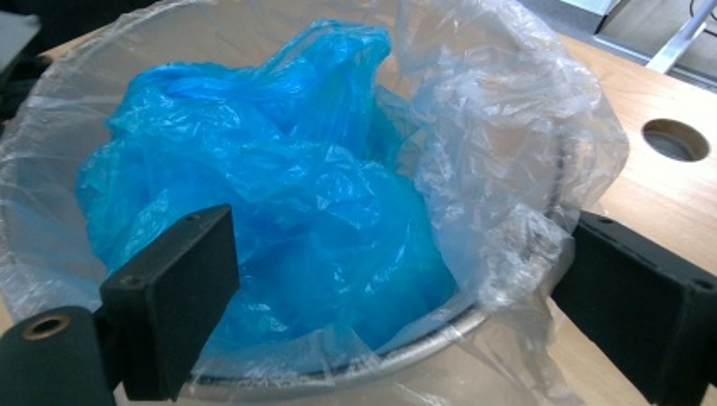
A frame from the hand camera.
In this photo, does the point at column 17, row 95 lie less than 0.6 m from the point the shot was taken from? Yes.
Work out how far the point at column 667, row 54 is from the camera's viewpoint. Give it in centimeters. The depth is 128.2 cm.
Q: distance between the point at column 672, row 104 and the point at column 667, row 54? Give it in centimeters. Roughly 131.7 cm.
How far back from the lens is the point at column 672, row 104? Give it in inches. That's 13.1 in.
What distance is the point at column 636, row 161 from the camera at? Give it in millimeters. Maybe 296 mm.
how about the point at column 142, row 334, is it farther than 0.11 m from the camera No.
